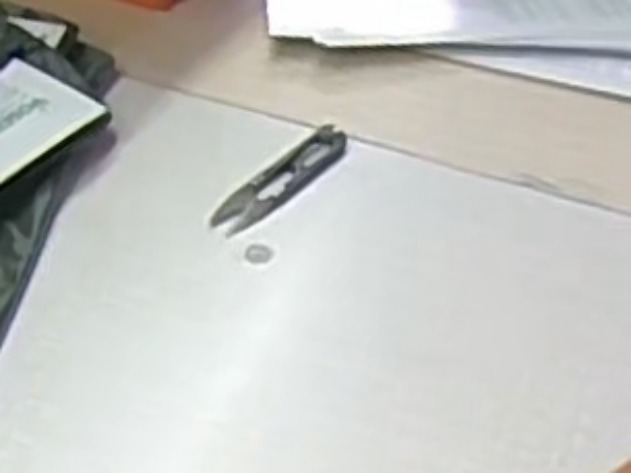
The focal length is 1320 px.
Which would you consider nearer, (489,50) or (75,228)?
(75,228)

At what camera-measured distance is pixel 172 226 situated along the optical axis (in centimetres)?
70.8

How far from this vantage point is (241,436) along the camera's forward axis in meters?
0.608

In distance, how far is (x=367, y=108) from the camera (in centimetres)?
79.9

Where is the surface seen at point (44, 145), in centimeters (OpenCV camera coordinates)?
(-14.7, -4.9, 71.4)

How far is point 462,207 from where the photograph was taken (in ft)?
2.431

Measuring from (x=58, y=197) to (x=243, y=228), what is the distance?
0.101m

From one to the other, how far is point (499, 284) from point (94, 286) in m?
0.210

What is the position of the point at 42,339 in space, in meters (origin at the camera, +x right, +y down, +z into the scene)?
(-0.133, 0.050, 0.641)

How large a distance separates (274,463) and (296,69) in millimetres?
303

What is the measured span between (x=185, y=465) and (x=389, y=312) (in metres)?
0.141

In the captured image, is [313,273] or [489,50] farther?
[489,50]

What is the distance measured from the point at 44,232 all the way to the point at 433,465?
9.36 inches

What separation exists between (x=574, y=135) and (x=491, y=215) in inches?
3.91

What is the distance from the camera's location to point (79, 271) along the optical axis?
0.678m

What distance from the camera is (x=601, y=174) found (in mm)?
775

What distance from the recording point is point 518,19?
888 mm

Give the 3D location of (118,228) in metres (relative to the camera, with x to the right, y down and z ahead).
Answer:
(-0.105, -0.004, 0.702)

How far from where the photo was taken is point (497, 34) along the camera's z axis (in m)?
0.877

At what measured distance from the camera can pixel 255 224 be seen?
712mm
